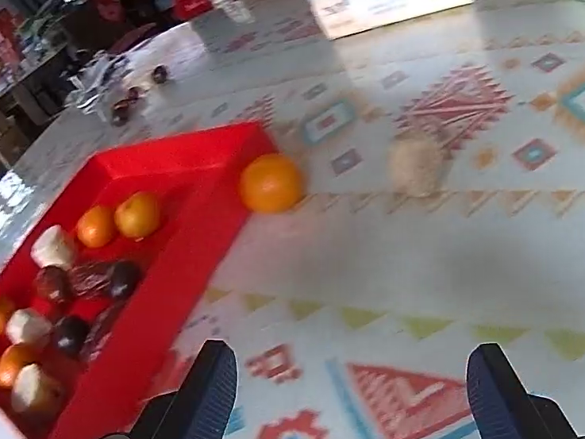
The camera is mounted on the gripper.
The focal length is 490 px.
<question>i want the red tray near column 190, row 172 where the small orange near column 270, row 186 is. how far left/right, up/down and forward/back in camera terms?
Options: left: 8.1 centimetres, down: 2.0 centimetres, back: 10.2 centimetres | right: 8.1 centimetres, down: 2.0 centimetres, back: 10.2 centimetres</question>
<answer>right: 8.1 centimetres, down: 2.0 centimetres, back: 10.2 centimetres</answer>
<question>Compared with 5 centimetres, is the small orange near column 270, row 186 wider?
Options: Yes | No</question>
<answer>No</answer>
